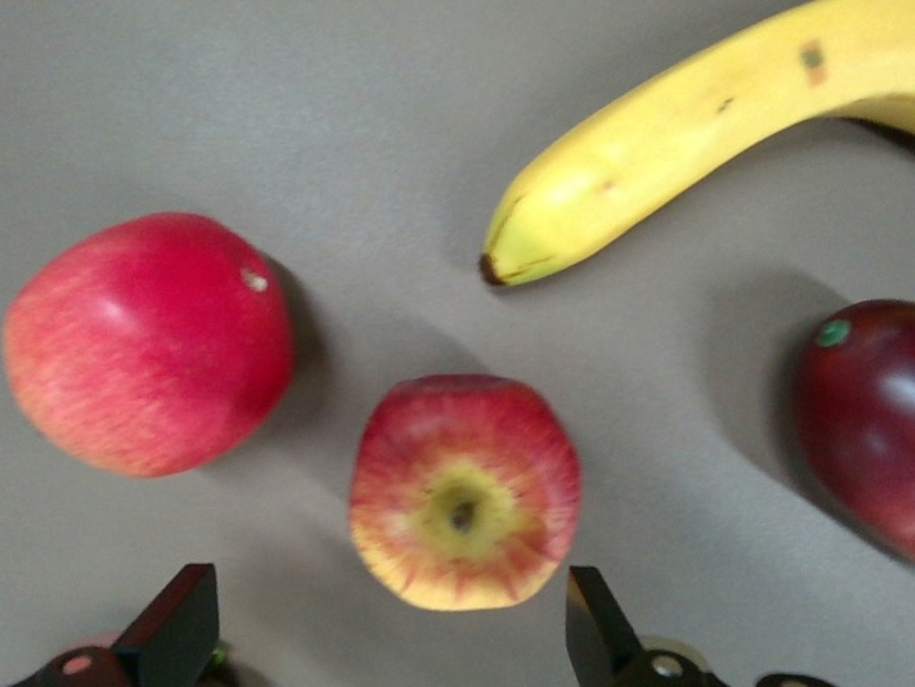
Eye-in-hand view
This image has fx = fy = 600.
### If I slice the image with a vertical cut through the gripper, which piece, right or left, would contain the banana?
Right

### If a box is put right beside the apple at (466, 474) on its right-hand side in the picture, is it horizontally closer to the banana than the apple is?
Yes

### Numbering them 1 and 2 from the right in this photo, which gets number 1, the red fruit at (855, 371) or the apple?
The red fruit

